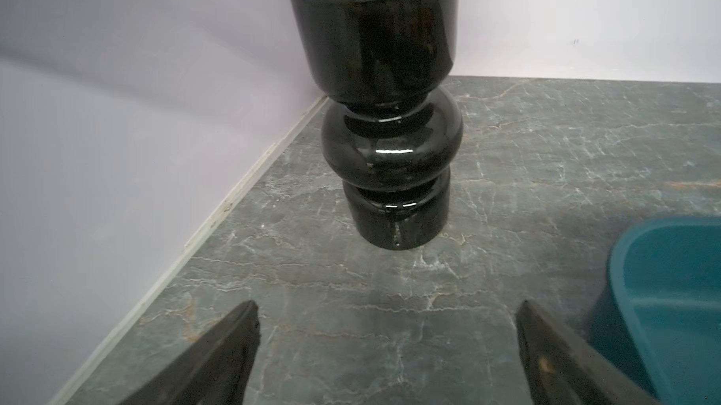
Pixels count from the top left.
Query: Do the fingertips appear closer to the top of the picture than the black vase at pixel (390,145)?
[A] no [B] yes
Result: A
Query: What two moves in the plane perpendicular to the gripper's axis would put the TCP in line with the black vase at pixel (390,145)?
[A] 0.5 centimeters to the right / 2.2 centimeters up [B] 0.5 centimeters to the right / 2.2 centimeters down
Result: A
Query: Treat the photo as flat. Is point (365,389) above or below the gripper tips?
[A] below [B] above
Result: A
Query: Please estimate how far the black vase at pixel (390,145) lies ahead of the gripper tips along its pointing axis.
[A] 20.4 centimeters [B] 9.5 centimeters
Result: B
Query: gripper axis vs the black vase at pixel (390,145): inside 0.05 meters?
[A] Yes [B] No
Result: A
